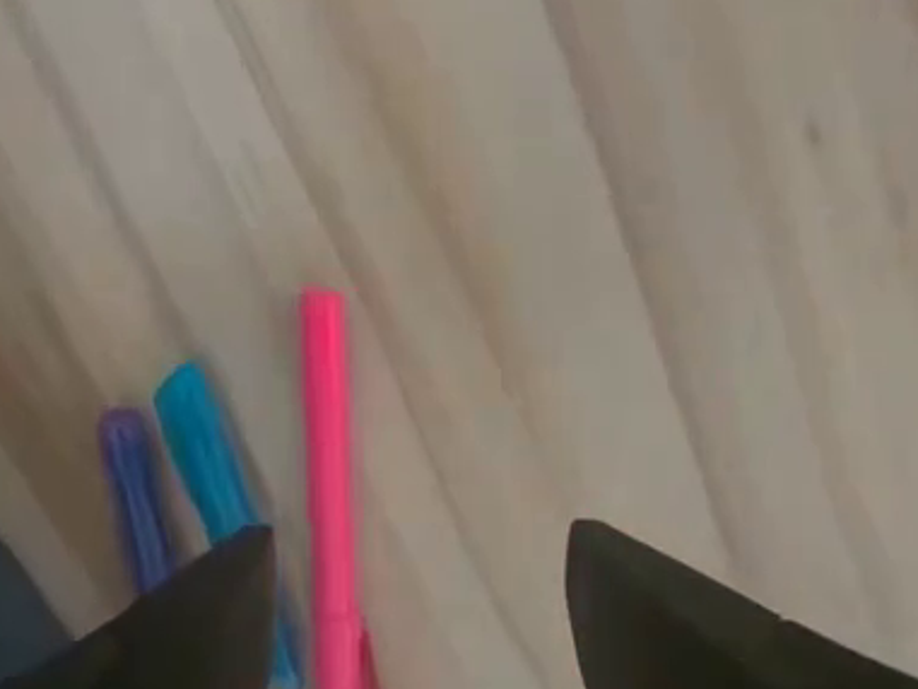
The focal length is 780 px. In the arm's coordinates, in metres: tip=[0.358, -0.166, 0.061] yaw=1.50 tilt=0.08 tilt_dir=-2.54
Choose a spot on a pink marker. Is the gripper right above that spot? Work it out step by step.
Pink marker: pixel (345, 666)
Going straight down, the gripper lands at: (414, 406)
Error right in the picture ≈ -0.015 m
Error up in the picture ≈ -0.065 m
Picture right, in the arm's axes = (cos(yaw), sin(yaw)) = (cos(1.50), sin(1.50)) = (0.071, 0.997)
Picture up, in the arm's axes = (-sin(yaw), cos(yaw)) = (-0.997, 0.071)
Move = error right · picture right + error up · picture up = -0.015 · (0.071, 0.997) + (-0.065) · (-0.997, 0.071) = (0.064, -0.020) m
New position = tip + move = (0.358, -0.166) + (0.064, -0.020) = (0.422, -0.186) m
Distance to move = √(0.064² + (-0.020)²) = 0.067 m
Lined up (within 0.02 m)? 0.067 ≥ 0.02, so no
